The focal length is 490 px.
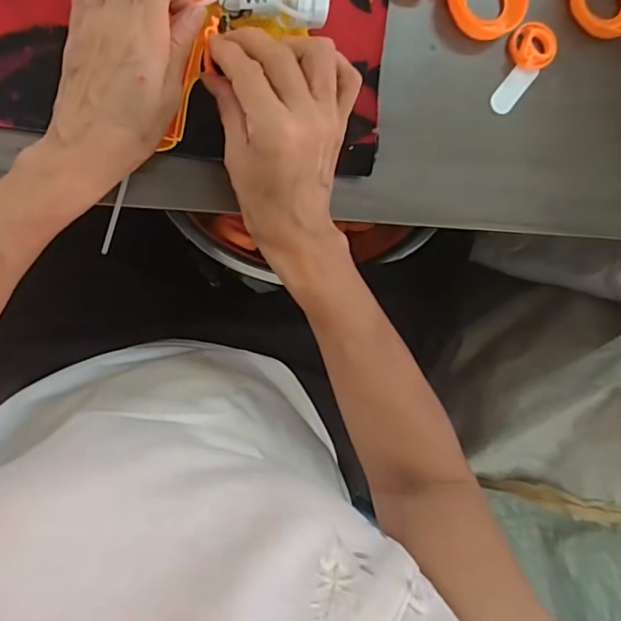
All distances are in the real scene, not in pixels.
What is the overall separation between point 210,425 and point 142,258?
0.697 ft

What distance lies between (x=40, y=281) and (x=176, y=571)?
0.317 m

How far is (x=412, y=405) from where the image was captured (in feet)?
1.126

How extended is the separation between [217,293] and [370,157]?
23.9 cm

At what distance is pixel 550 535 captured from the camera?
0.528 m

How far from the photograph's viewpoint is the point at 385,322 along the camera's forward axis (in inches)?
13.36

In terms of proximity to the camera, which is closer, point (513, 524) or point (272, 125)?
point (272, 125)

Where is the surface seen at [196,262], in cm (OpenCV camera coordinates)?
(-12.0, -5.1, 49.8)

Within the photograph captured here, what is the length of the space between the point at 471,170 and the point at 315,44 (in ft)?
0.585

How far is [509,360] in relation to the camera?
0.538 metres

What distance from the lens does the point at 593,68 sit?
381 mm

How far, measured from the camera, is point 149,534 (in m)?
0.219

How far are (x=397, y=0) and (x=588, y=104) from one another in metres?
0.167

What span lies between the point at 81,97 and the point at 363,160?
188 mm

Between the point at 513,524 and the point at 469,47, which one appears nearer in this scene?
the point at 469,47

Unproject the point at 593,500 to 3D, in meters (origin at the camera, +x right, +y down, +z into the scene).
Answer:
(0.222, 0.146, 0.465)

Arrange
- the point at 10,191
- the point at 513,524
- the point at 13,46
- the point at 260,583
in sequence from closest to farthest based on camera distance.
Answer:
the point at 260,583, the point at 10,191, the point at 13,46, the point at 513,524

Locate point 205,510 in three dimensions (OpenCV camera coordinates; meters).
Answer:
(-0.050, 0.089, 0.238)

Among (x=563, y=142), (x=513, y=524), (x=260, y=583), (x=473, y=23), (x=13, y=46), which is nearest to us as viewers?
(x=260, y=583)

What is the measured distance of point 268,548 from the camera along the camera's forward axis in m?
0.232

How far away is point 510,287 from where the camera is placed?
664 mm

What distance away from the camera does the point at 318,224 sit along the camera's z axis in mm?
292
